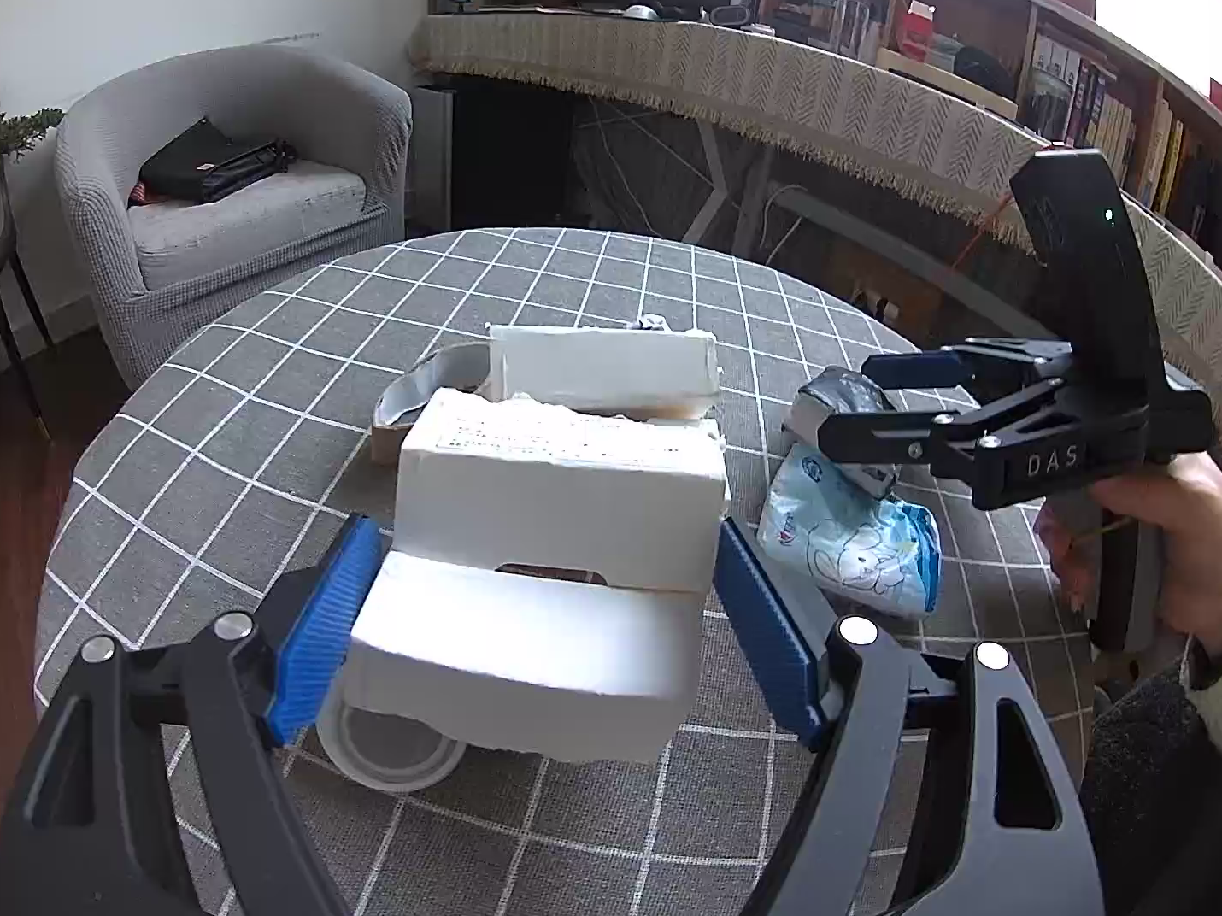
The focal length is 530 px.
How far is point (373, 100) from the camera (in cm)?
88.2
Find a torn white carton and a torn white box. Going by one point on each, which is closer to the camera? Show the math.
Torn white carton: at (640, 374), depth ~ 16.1 cm
Torn white box: at (516, 482), depth ~ 11.5 cm
Depths: 11.5 < 16.1
Closer: torn white box
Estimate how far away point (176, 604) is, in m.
0.129
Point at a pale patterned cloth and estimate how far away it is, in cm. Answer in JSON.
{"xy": [882, 127], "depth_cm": 58.6}
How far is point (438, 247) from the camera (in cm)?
33.8
